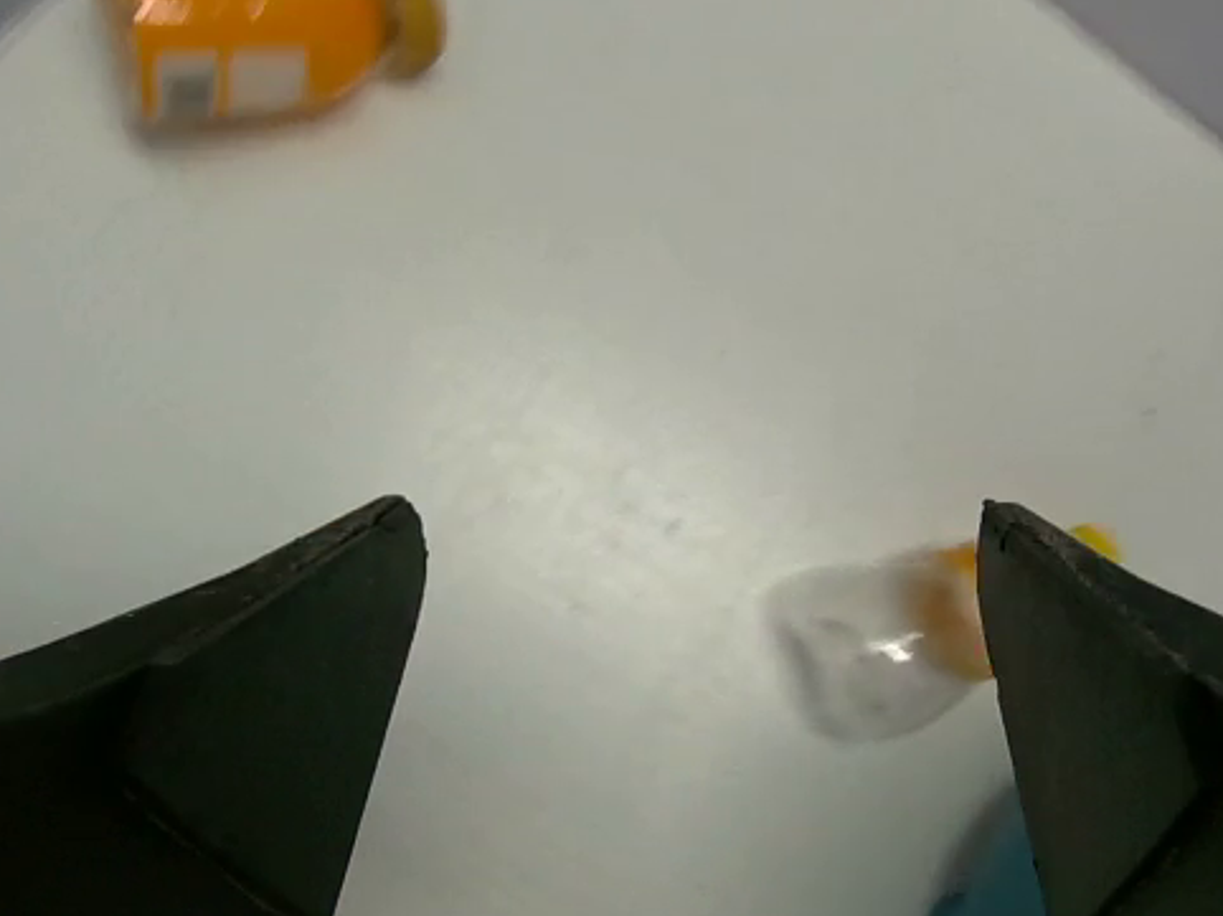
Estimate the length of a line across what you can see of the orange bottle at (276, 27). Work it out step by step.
True size ≈ 11.6 cm
Edges: (115, 27), (442, 27)
Size in the image = 442 − 115 = 327 px
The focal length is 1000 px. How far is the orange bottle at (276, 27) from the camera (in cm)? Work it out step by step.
Distance = focal length × true size / size in the image = 1000 × 11.6 / 327 = 35.5 cm
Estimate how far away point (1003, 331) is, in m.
0.488
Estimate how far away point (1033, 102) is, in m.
0.519
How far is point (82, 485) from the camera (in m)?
0.359
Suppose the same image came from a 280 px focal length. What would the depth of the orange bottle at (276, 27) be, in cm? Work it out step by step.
Distance = focal length × true size / size in the image = 280 × 11.6 / 327 = 9.9 cm
